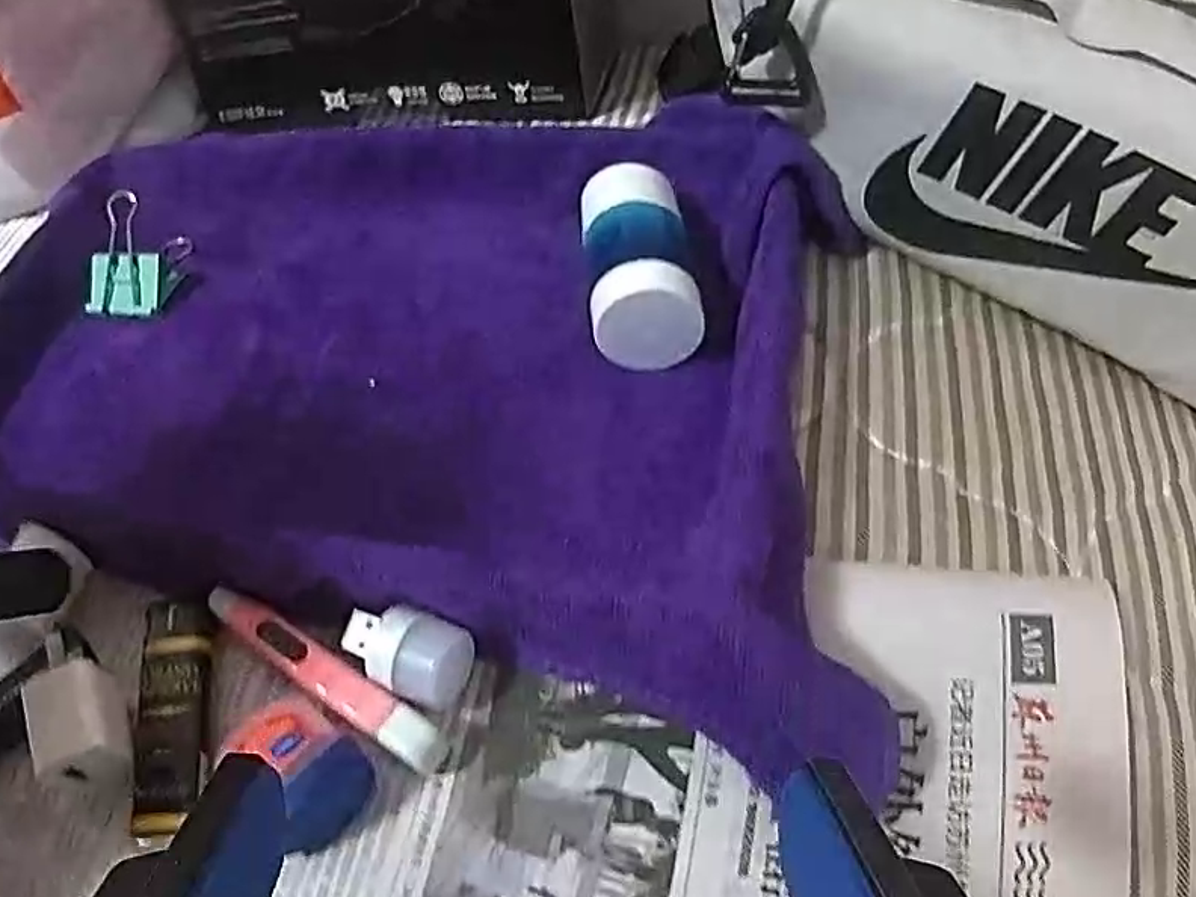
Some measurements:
Question: To find the purple towel at <364, 414> in a copy of this photo flipped top-to-bottom, should you look on the right or left? Return JSON.
Answer: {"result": "left"}

Question: From the camera's perspective, is 'to the left of the mint binder clip' a wrong description of where the blue-and-white bottle at <639, 271> is? Return JSON.
Answer: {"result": "yes"}

Question: From the camera's view, the mint binder clip is on which side of the blue-and-white bottle at <639, 271>: right or left? Return JSON.
Answer: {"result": "left"}

Question: Which side edge, left or right, would the white adapter leave the frame through if it took the shortest horizontal path out? Return JSON.
Answer: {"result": "left"}

Question: Would the purple towel at <364, 414> be on the left or right hand side of a person looking over the camera's shoulder? Return JSON.
Answer: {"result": "left"}

